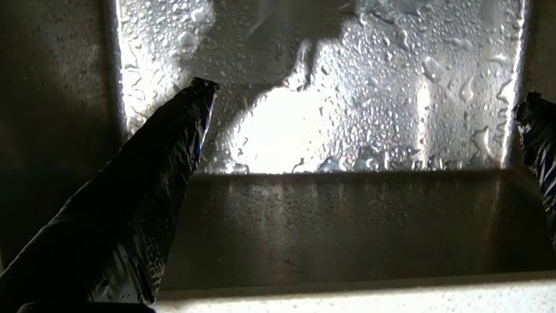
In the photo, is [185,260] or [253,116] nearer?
[185,260]

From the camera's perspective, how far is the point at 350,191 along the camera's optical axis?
46.7cm

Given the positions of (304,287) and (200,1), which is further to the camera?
(200,1)

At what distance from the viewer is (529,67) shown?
437mm

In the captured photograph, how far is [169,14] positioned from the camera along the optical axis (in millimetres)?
453

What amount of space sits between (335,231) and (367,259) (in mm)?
52

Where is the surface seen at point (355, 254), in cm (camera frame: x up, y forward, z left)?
(-8.4, 35.5, -6.7)

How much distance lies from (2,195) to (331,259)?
242 mm

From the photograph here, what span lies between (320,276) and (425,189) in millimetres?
202

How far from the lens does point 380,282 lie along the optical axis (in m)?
0.319

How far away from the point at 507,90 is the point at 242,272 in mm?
375

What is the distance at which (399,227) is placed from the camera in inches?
15.52

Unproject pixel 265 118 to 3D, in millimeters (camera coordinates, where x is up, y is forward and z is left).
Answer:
(45, 493, 13)

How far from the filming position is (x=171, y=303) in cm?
30.7

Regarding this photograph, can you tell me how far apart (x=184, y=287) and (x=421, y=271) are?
0.184m

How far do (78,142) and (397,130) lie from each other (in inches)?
13.28

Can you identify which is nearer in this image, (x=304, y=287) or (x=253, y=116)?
(x=304, y=287)

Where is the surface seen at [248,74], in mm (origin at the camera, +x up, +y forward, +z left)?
(93, 477, 32)

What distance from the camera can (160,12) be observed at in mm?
452

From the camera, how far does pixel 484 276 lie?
0.322 m

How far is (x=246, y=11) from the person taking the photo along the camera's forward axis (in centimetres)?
45.5
